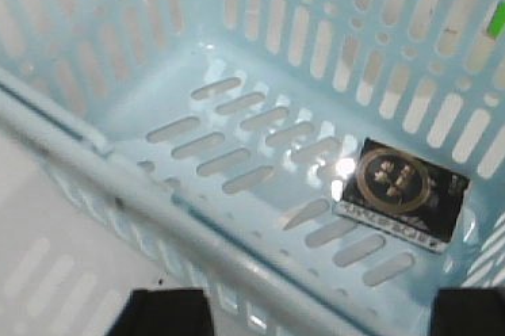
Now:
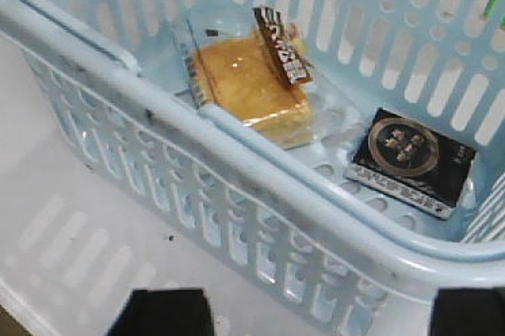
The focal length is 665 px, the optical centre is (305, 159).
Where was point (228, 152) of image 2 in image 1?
[202, 244]
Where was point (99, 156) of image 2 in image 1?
[83, 202]
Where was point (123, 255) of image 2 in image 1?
[112, 302]
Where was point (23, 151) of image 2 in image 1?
[9, 190]
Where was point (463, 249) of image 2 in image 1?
out of view
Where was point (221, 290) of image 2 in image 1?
hidden
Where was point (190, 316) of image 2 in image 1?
on the gripper
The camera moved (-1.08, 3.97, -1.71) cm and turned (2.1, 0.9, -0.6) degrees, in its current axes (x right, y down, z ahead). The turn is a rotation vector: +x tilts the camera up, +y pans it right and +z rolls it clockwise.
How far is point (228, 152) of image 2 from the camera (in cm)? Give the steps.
In image 1: (202, 244)
Lens distortion: small
With the camera's turn undone = (202, 244) rotated by (-2.1, -0.9, 0.6) degrees = (190, 268)
Shift in y = 268 - 152 = 116 px
Pixels from centre = 268 - 159 = 109 px
Depth = (focal length * move down - pixels from centre * move ahead) / shift = (665 * 3.97 - 109 * (-1.71)) / 116 = (2640.05 - (-186.39)) / 116 = 2826.44 / 116 = 24.4 cm
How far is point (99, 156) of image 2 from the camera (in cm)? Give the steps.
In image 1: (83, 202)
Lens distortion: small
With the camera's turn undone = (83, 202) rotated by (-2.1, -0.9, 0.6) degrees = (70, 224)
Shift in y = 224 - 156 = 68 px
Pixels from centre = 224 - 159 = 65 px
Depth = (focal length * move down - pixels from centre * move ahead) / shift = (665 * 3.97 - 65 * (-1.71)) / 68 = (2640.05 - (-111.15)) / 68 = 2751.2 / 68 = 40.5 cm
